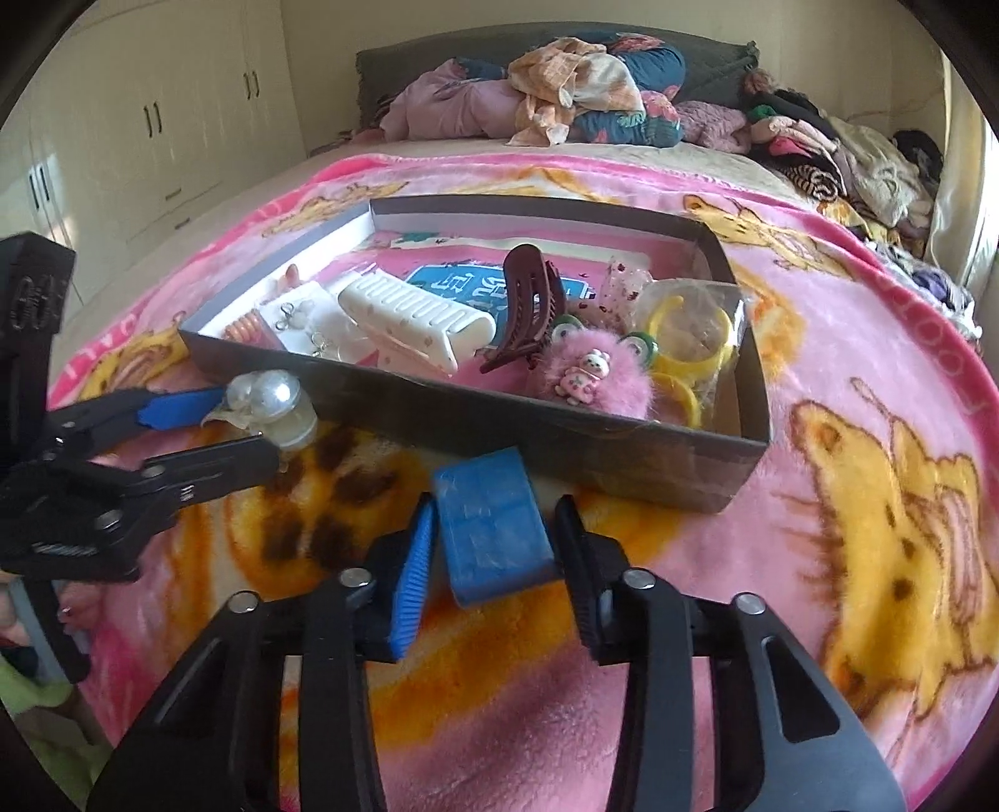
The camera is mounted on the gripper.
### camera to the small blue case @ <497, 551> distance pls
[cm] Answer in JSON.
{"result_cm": 10.1}

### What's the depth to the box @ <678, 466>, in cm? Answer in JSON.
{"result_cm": 10.8}

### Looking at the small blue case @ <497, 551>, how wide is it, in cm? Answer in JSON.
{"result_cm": 2.9}

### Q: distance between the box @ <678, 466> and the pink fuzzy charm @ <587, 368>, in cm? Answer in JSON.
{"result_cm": 4.2}

